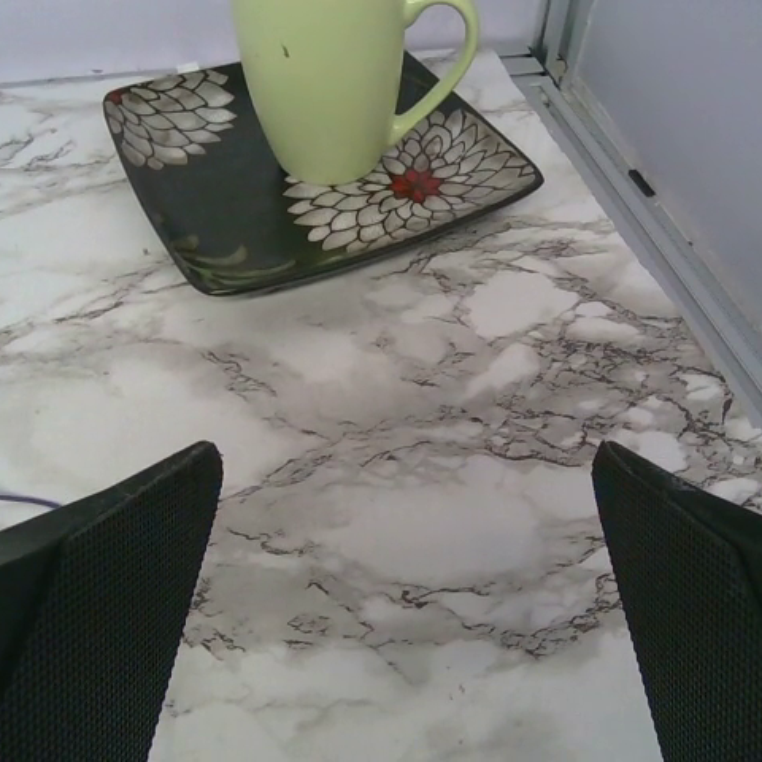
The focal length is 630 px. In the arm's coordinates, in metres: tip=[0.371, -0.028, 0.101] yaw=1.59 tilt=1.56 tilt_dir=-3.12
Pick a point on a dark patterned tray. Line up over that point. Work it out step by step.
Dark patterned tray: at (243, 229)
Going straight down, the gripper lands at: (400, 596)
Offset right in the image ≈ -0.083 m
Offset up in the image ≈ 0.179 m
Image right, in the arm's axes = (cos(yaw), sin(yaw)) = (cos(1.59), sin(1.59)) = (-0.019, 1.000)
Image up, in the arm's axes = (-sin(yaw), cos(yaw)) = (-1.000, -0.019)
Move = offset right × image right + offset up × image up = -0.083 × (-0.019, 1.000) + 0.179 × (-1.000, -0.019) = (-0.177, -0.086) m
Target = tip + move = (0.371, -0.028) + (-0.177, -0.086) = (0.194, -0.114) m
Length of the move = √((-0.177)² + (-0.086)²) = 0.197 m
Lined up before moving (within 0.02 m)? 0.197 ≥ 0.02, so no
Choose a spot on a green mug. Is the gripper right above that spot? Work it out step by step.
Green mug: at (321, 59)
Going straight down, the gripper lands at: (400, 596)
Offset right in the image ≈ -0.038 m
Offset up in the image ≈ 0.207 m
Image right, in the arm's axes = (cos(yaw), sin(yaw)) = (cos(1.59), sin(1.59)) = (-0.019, 1.000)
Image up, in the arm's axes = (-sin(yaw), cos(yaw)) = (-1.000, -0.019)
Move = offset right × image right + offset up × image up = -0.038 × (-0.019, 1.000) + 0.207 × (-1.000, -0.019) = (-0.206, -0.042) m
Target = tip + move = (0.371, -0.028) + (-0.206, -0.042) = (0.165, -0.070) m
Length of the move = √((-0.206)² + (-0.042)²) = 0.210 m
Lined up (within 0.02 m)? 0.210 ≥ 0.02, so no
